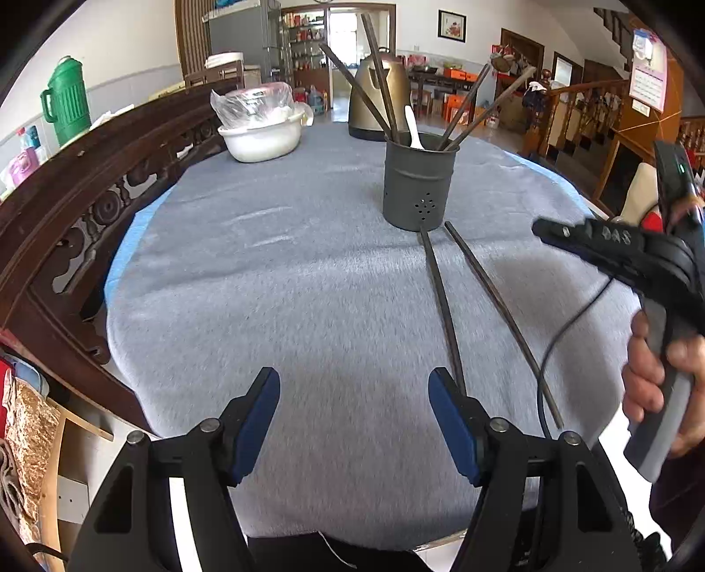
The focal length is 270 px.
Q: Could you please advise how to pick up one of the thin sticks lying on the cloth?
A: Grip it gently around the middle.
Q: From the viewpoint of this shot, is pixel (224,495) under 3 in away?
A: yes
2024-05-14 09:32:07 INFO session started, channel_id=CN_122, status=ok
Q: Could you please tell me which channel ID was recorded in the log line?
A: The recorded channel ID is CN_122.
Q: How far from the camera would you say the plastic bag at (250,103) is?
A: about 14.6 in
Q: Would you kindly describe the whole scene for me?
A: A grey cloth covers a surface in a home, with a dark perforated container of sticks standing on it and more sticks lying in front. A white bowl and a shiny kettle sit farther back, and a hand holds a black device on the right. Shelves, a staircase and other household things are visible in the background.
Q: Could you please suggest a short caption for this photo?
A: Gripper facing sticks on grey cloth
